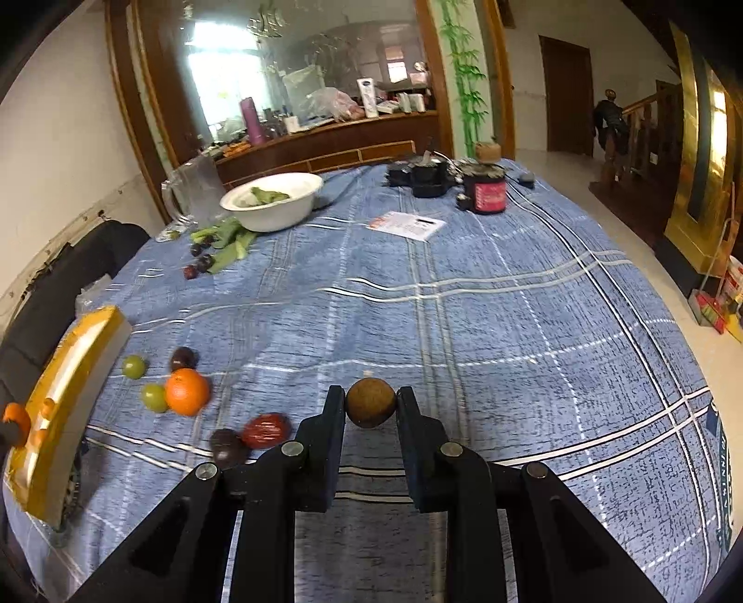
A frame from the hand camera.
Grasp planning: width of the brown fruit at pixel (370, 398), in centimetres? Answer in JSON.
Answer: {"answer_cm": 2.2}
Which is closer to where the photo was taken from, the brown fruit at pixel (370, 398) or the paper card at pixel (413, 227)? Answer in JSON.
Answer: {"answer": "brown fruit"}
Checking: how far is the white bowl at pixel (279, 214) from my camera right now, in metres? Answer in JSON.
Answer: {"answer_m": 0.347}
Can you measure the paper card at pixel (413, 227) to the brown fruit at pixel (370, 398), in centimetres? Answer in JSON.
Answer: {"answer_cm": 25.2}
